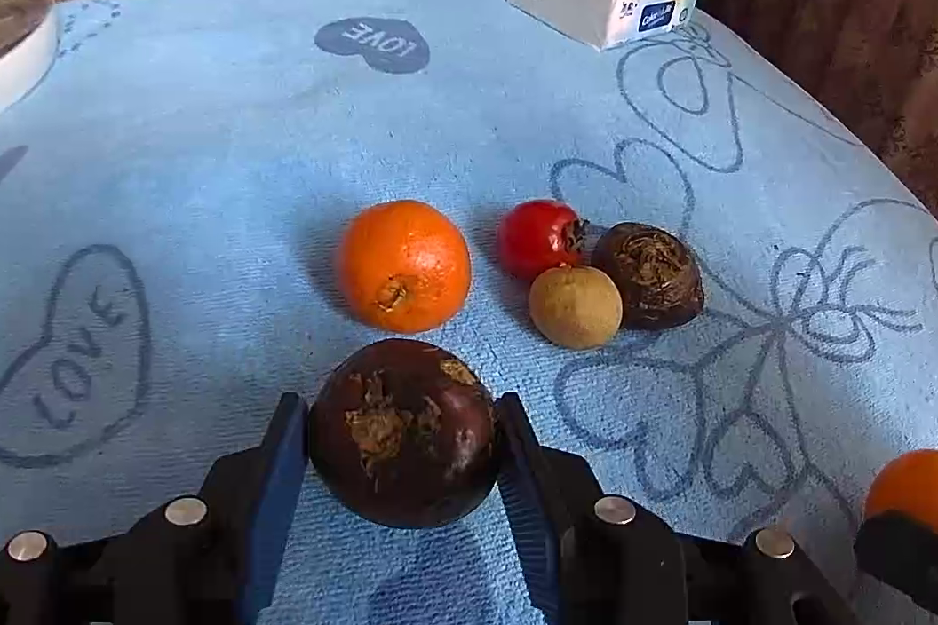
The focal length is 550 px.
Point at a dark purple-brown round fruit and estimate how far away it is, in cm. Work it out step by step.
Pixel: (404, 434)
Endpoints: (309, 434), (496, 434)
Size in pixels = 496 − 309 = 187 px
Physical size ≈ 3.9 cm
Distance = focal length × physical size / size in pixels = 550 × 3.9 / 187 = 11.5 cm
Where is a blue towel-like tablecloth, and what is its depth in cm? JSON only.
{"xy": [225, 153], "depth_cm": 21.6}
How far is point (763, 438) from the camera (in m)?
0.14
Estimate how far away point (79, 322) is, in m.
0.16
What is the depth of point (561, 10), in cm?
32.8
